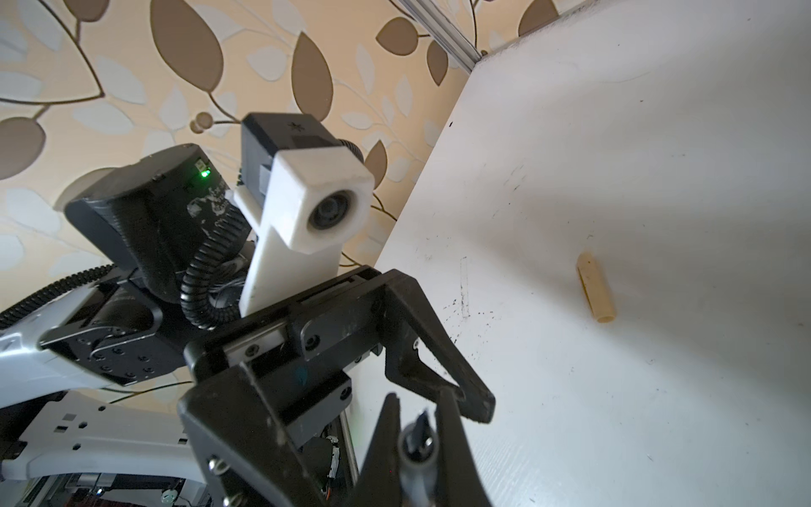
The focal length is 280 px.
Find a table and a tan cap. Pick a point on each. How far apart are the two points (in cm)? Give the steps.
Table: pixel (658, 131), depth ≈ 25.1 cm
Tan cap: pixel (597, 287), depth ≈ 23.2 cm
Gap in the image plane ≈ 14.4 cm
Depth gap = 25.1 - 23.2 = 1.9 cm
Straight-line distance = sqrt(gap in the image plane^2 + depth gap^2) = sqrt(14.4^2 + 1.9^2) = 14.5 cm
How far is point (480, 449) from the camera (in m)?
0.268
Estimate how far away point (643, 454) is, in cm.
17.8
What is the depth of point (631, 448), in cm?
18.4
